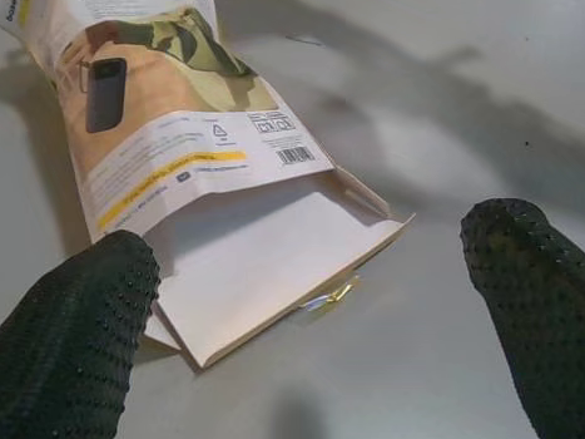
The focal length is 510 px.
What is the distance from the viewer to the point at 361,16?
30.2 centimetres

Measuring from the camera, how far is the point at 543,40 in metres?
0.307

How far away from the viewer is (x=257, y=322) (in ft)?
0.544

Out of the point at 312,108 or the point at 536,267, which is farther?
the point at 312,108

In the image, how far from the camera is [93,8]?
0.609 feet

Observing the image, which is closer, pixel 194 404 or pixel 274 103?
pixel 194 404

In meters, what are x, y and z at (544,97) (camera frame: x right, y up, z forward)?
(0.130, 0.063, 0.268)

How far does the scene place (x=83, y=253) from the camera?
8.5cm

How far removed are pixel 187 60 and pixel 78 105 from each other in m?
0.042

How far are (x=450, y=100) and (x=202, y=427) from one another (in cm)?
19.4

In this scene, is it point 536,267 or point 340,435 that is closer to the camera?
point 536,267

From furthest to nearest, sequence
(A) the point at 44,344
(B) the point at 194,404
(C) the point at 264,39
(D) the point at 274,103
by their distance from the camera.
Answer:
(C) the point at 264,39 > (D) the point at 274,103 > (B) the point at 194,404 > (A) the point at 44,344

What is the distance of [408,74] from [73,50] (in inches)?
6.53

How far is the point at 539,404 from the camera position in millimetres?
79

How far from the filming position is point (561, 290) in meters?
0.074

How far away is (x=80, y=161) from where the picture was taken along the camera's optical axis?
0.171 m

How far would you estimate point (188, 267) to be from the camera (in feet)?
0.580

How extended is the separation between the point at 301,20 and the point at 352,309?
18.6 cm

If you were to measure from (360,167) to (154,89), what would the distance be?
3.72 inches

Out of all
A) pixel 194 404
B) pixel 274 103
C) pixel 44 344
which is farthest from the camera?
pixel 274 103

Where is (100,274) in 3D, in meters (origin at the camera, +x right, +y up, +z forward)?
(-0.030, -0.008, 0.078)

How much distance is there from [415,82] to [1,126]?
0.198 metres

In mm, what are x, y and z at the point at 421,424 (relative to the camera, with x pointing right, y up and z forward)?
(38, -61, 154)
